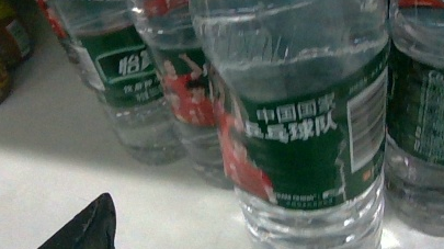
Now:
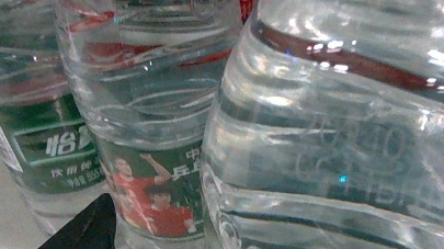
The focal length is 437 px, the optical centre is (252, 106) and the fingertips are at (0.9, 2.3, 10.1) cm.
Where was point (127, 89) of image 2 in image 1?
[165, 4]
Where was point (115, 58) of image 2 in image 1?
out of view
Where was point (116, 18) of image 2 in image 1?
out of view
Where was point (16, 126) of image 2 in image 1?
[98, 51]
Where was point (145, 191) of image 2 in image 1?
[186, 87]
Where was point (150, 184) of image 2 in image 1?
[189, 80]
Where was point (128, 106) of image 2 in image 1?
[166, 16]
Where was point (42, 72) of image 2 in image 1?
[113, 11]
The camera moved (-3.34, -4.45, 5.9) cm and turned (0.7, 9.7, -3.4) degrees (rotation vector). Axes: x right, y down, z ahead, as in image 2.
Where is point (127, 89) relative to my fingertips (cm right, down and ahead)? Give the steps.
Same point in image 1: (165, 4)
Lens distortion: small
Corrected for the turn = (165, 4) rotated by (-0.7, -9.7, 3.4) degrees = (92, -3)
Parallax in y = -3 - 89 = -92 px
Pixels from centre = -3 - 106 = -109 px
Depth = (focal length · move down - pixels from centre · move ahead) / parallax = (437 · (-4.45) - (-109) · 5.9) / (-92) = (-1944.65 - (-643.1)) / (-92) = -1301.55 / (-92) = 14.1 cm
Right of the camera = (x - centre x) · depth / focal length = (127 - 252) · 14.1 / 437 = -4.0 cm
Down from the camera = (y - centre y) · depth / focal length = (89 - 106) · 14.1 / 437 = -0.5 cm
From the fingertips = (right, down, depth) - fingertips = (-4.0, -0.5, 14.1) - (0.9, 2.3, 10.1) = (-4.9, -2.8, 4.0) cm
If I closed now, would that point be between the fingertips? no
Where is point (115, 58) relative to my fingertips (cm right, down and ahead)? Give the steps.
Same point in image 1: out of view, so can't triangulate
Depth ≈ 13.7 cm
Right of the camera = (x - centre x) · depth / focal length = (115 - 252) · 13.7 / 437 = -4.3 cm
Down from the camera = (y - centre y) · depth / focal length = (58 - 106) · 13.7 / 437 = -1.5 cm
From the fingertips = (right, down, depth) - fingertips = (-4.3, -1.5, 13.7) - (0.9, 2.3, 10.1) = (-5.2, -3.8, 3.6) cm
If I closed now, would that point be between the fingertips? no
